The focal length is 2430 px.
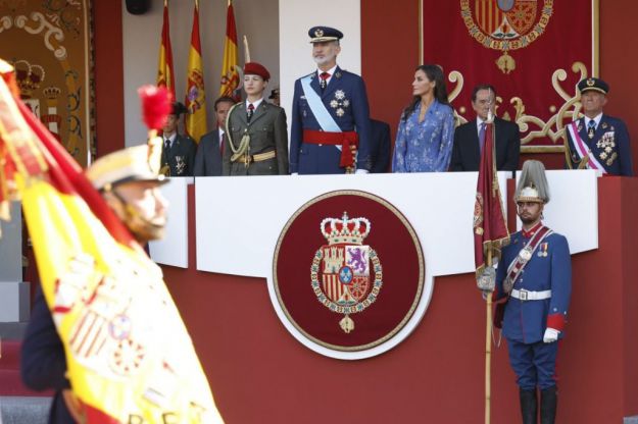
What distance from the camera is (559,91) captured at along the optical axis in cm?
1906

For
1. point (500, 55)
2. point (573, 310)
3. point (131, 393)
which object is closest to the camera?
point (131, 393)

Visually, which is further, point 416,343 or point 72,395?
point 416,343

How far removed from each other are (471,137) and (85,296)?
9808 millimetres

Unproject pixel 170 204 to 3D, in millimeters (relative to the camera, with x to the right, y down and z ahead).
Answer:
(-939, -49, 15425)

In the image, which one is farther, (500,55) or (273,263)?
(500,55)

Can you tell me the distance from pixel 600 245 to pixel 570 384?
823 millimetres

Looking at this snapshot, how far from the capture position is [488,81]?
19.2 metres

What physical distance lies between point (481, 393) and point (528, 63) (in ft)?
18.4

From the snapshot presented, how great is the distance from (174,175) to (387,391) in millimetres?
6066

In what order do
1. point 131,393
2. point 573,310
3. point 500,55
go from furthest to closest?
point 500,55, point 573,310, point 131,393

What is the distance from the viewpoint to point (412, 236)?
46.8 ft

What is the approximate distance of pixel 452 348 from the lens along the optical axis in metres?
14.2

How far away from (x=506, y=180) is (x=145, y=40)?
1069cm

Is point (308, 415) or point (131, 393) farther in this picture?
point (308, 415)

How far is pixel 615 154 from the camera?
54.7ft

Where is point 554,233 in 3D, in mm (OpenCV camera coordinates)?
(1295, 121, 13357)

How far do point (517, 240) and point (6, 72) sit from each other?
5.76 m

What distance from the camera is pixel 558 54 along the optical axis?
62.6 ft

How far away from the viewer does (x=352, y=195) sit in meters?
14.4

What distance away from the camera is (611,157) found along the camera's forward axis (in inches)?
656

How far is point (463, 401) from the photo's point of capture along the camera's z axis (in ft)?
46.5

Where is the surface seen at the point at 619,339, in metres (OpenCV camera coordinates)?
(1.67, 0.71, 13.54)
